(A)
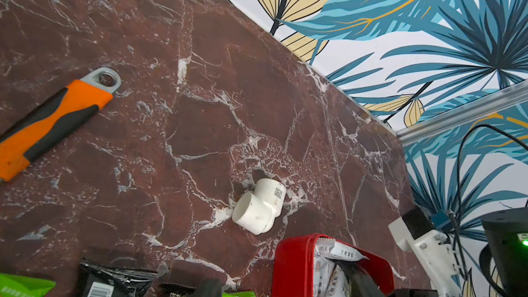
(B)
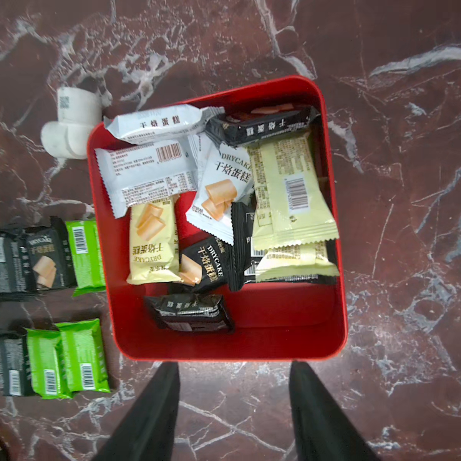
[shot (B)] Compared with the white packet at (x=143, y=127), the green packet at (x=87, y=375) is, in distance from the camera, farther.
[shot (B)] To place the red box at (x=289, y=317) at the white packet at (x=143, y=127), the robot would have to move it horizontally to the left in the image.
